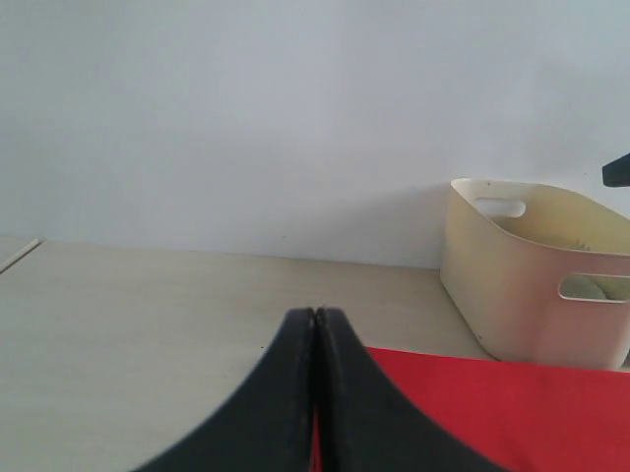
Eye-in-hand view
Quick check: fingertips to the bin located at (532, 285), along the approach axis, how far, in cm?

About 31.9 centimetres along the axis.

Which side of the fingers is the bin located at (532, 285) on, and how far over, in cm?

21.1 centimetres right, approximately.

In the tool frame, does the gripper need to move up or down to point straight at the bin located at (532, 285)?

It's down.

